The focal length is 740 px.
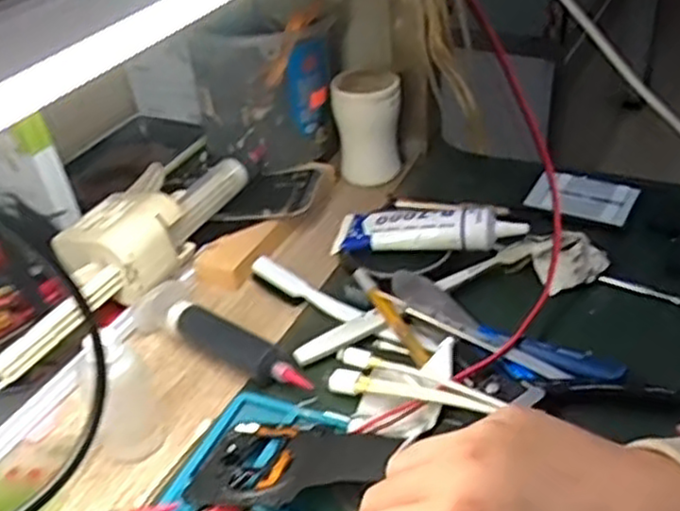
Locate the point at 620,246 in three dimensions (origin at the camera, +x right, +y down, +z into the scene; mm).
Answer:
(197, -6, 512)

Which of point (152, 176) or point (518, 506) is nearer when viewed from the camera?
point (518, 506)

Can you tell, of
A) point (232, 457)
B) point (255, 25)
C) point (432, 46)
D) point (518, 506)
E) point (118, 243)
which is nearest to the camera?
point (518, 506)

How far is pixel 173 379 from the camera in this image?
46.8cm

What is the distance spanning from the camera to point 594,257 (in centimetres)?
50.1

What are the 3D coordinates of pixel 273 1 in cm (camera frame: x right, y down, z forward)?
(-5.5, -21.3, 64.2)

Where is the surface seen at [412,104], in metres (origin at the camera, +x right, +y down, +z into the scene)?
(0.060, -0.124, 0.620)

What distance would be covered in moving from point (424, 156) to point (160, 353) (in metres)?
0.29

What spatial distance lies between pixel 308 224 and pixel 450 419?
232mm

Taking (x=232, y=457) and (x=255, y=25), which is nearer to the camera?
(x=232, y=457)

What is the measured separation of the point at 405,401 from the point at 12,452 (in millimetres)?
227

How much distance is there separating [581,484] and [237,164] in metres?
0.38

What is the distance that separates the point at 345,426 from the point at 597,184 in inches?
12.17

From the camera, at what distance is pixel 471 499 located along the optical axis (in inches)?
9.93

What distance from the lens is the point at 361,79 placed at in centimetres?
60.2

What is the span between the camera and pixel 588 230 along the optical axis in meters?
0.52

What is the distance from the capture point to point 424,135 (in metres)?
0.64

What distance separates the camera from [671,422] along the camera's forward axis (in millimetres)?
388

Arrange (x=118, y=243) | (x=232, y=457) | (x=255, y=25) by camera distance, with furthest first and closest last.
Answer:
(x=255, y=25)
(x=118, y=243)
(x=232, y=457)

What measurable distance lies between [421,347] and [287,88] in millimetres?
253

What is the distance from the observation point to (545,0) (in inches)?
46.96

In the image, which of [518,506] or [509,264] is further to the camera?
[509,264]

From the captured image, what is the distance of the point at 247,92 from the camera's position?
0.60m
